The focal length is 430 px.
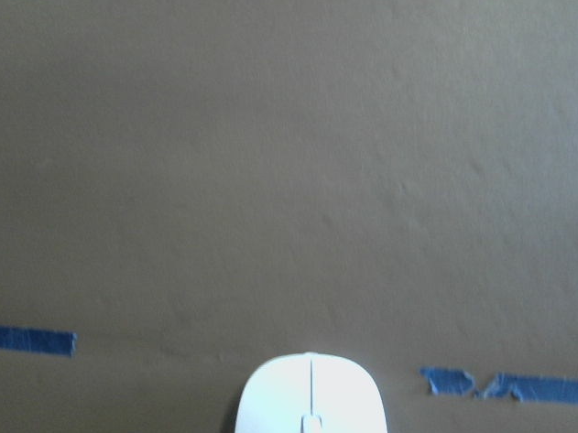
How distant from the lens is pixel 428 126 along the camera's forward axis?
0.184 meters

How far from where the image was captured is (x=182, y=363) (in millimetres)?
176

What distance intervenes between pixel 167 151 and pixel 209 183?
23 millimetres

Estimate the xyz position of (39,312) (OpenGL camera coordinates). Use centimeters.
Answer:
(-10.5, -4.1, -18.0)

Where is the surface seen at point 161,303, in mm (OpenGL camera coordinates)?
(-53, -37, -179)

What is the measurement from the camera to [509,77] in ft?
0.606

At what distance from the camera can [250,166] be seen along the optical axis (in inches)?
7.23

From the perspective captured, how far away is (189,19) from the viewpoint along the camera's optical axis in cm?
19.1

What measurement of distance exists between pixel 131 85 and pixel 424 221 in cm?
14.1

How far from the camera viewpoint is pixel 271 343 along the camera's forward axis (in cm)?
17.6

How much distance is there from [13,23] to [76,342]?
146mm

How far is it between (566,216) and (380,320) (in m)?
0.090

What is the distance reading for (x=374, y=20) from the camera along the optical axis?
189 mm

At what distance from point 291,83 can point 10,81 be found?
0.413ft

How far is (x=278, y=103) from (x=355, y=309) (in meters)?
0.094

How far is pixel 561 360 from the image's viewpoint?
17.3cm

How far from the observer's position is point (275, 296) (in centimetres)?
17.8

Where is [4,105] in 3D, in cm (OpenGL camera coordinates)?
(-12.7, 4.9, -18.9)
